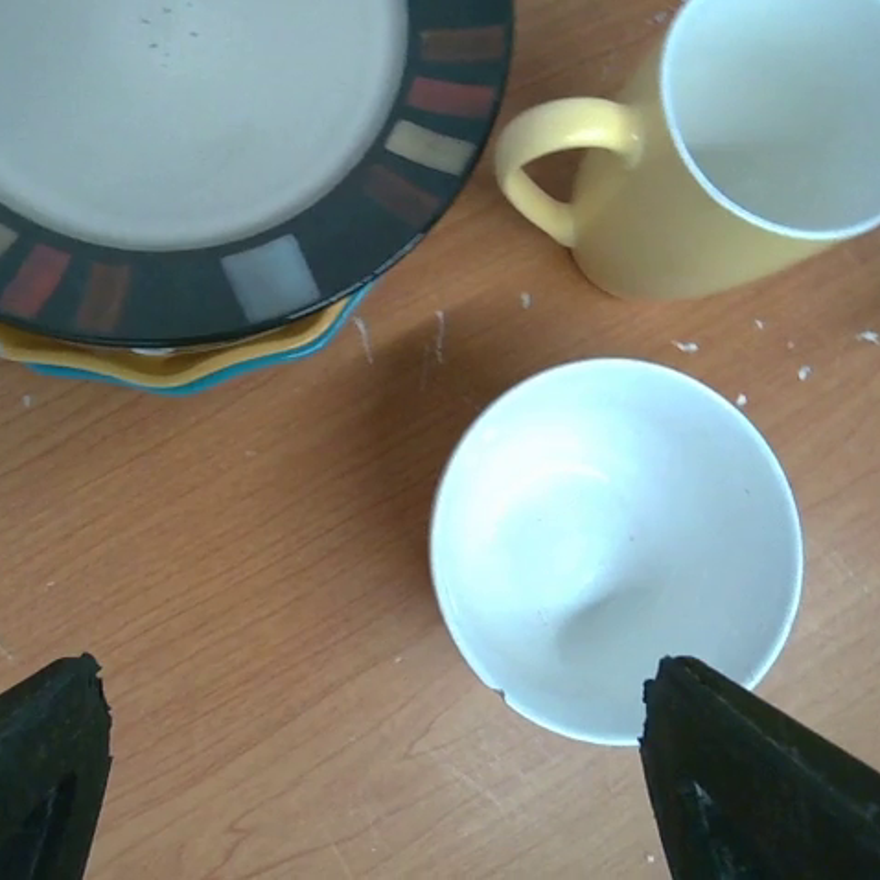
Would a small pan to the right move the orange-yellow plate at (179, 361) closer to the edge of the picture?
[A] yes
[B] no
[A] yes
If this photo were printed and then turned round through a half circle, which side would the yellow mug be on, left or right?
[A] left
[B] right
[A] left
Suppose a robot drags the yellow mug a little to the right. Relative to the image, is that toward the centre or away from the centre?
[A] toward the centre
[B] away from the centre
[B] away from the centre
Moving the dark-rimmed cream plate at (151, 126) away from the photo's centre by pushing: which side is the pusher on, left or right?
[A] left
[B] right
[B] right
